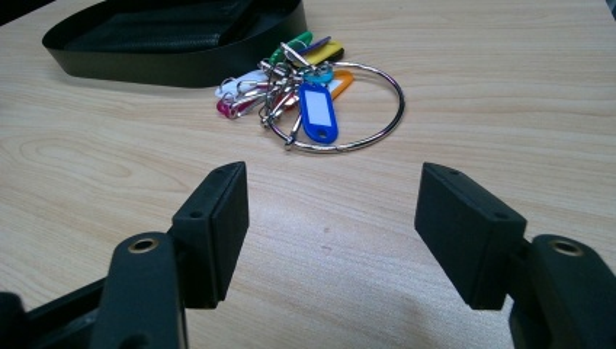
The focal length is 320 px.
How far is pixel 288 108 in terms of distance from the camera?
21.6cm

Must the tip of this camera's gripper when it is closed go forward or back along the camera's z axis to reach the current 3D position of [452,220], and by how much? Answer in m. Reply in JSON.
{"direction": "back", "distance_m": 0.031}

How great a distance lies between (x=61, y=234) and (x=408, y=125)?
0.20 metres

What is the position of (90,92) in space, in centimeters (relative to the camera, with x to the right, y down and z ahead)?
(-19.9, -7.5, 28.7)

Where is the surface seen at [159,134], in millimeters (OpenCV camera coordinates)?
(-105, -28, 223)

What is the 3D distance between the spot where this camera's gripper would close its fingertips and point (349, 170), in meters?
0.06

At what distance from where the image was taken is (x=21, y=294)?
0.496 feet

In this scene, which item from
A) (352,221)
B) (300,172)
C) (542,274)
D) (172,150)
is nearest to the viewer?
(542,274)

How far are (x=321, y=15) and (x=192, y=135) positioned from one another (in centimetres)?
19.3

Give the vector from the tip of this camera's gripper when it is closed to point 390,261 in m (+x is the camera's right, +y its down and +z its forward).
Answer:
(0.026, 0.030, 0.019)

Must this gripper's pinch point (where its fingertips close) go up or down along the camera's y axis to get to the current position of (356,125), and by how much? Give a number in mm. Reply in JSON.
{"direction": "up", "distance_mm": 36}

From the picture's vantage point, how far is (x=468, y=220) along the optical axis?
0.07m

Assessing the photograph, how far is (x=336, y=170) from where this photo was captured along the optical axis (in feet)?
0.56

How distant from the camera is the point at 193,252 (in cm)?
7.0

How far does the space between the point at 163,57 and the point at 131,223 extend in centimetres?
14.1

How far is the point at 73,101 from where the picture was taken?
281 millimetres

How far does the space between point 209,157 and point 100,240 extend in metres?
0.07

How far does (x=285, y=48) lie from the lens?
0.23 meters

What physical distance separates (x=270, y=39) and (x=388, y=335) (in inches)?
8.55

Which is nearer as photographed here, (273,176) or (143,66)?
(273,176)

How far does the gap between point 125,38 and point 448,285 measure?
35.4cm

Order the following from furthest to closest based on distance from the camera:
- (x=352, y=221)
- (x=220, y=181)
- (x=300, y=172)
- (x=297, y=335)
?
(x=300, y=172) → (x=352, y=221) → (x=297, y=335) → (x=220, y=181)

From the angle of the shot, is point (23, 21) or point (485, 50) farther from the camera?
point (23, 21)

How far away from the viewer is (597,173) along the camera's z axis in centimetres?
14.2

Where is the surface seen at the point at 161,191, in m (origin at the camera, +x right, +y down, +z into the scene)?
(-0.084, 0.010, 0.183)

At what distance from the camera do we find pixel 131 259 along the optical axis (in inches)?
2.43

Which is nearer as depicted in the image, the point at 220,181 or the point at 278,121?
the point at 220,181
